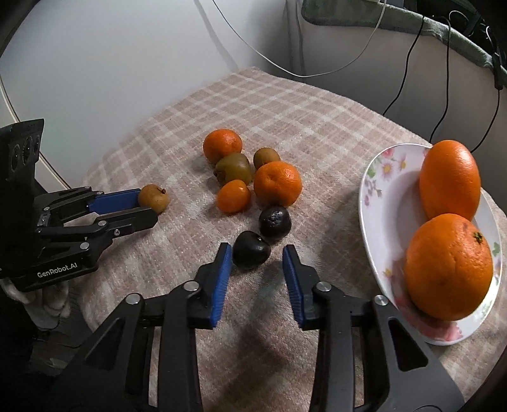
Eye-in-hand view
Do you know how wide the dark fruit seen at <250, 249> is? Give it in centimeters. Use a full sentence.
For the dark fruit seen at <250, 249>, the width is 2.3 cm.
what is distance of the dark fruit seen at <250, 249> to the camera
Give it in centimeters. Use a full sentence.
Relative to the camera, the dark fruit seen at <250, 249> sits at a depth of 12.0 cm.
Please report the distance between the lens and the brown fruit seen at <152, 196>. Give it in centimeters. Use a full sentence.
In this image, the depth of the brown fruit seen at <152, 196> is roughly 15.8 cm.
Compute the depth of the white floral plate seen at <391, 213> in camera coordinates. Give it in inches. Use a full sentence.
Measured from the camera, the white floral plate seen at <391, 213> is 5.1 in away.
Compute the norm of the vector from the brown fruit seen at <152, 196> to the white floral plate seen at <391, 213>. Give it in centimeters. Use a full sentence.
The actual distance between the brown fruit seen at <152, 196> and the white floral plate seen at <391, 213> is close to 20.4 cm.
